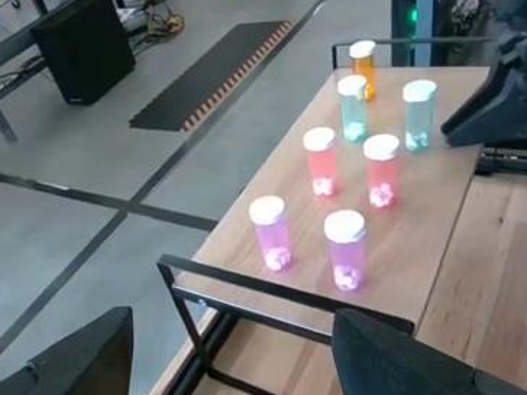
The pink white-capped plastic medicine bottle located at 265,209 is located 10.3 inches from the end effector's fingertips.
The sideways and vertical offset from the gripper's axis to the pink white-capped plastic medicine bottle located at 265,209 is 1.6 inches to the right and 1.5 inches down.
